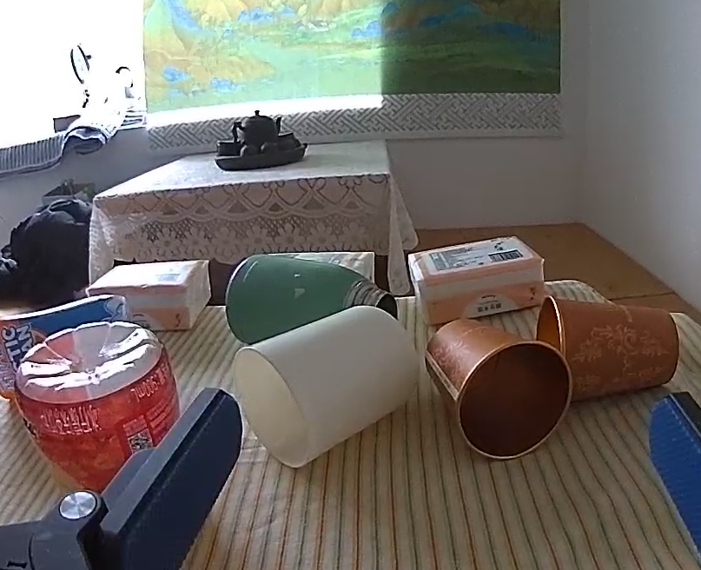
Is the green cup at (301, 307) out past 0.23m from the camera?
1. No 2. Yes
2
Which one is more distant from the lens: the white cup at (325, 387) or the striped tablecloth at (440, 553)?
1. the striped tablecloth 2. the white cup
2
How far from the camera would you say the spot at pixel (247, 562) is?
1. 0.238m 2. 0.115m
1
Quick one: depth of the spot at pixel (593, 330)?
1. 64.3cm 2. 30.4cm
2
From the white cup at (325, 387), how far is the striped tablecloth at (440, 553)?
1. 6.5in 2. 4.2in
2
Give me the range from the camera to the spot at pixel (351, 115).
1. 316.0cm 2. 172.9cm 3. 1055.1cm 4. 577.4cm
2
